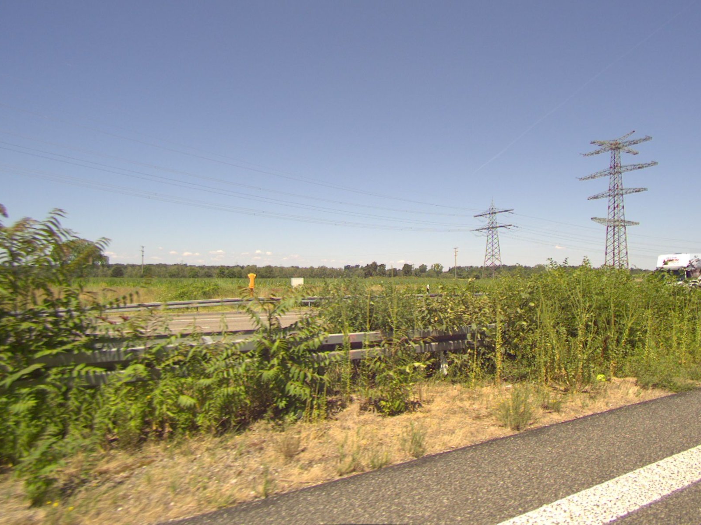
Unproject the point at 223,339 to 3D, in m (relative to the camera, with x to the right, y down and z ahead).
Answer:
(-1.26, 0.74, 4.36)

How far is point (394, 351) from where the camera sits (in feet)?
15.2

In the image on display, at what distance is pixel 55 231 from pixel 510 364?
527 cm

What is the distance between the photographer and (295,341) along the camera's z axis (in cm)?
445

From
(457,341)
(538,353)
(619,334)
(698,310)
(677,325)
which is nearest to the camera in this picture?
(538,353)

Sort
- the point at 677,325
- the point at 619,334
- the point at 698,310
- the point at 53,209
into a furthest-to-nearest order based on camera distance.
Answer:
the point at 698,310 → the point at 677,325 → the point at 619,334 → the point at 53,209

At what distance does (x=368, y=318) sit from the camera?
206 inches

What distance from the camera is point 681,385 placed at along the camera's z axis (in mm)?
5458

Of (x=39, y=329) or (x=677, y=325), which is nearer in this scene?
(x=39, y=329)

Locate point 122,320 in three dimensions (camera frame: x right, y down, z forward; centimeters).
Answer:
(-184, 45, 359)

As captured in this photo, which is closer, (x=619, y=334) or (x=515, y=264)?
(x=619, y=334)

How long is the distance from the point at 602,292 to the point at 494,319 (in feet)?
6.98

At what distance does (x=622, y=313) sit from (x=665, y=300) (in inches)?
76.2

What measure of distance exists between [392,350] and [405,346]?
0.51 feet

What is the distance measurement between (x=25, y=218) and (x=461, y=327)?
4.80 meters

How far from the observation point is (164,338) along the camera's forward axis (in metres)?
4.64

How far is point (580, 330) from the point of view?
6231 millimetres

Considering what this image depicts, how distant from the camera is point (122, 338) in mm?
4328

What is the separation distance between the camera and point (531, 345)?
227 inches

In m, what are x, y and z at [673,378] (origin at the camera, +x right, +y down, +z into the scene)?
(4.40, 1.52, 5.66)

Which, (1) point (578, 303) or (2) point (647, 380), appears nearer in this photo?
(2) point (647, 380)

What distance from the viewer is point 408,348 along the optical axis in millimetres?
4404

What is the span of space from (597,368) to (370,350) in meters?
2.94
